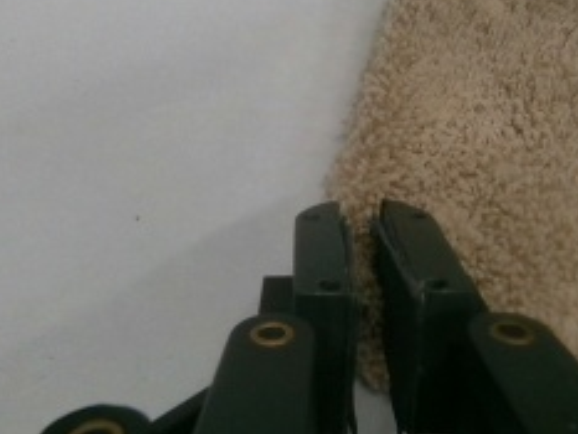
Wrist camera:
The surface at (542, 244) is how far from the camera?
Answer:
Approximately 96 mm.
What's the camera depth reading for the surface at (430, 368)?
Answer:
Approximately 72 mm.
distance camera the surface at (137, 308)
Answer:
Approximately 105 mm.
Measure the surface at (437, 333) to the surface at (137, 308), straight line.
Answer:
Approximately 60 mm.
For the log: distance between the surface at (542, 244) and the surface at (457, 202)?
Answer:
Approximately 17 mm.
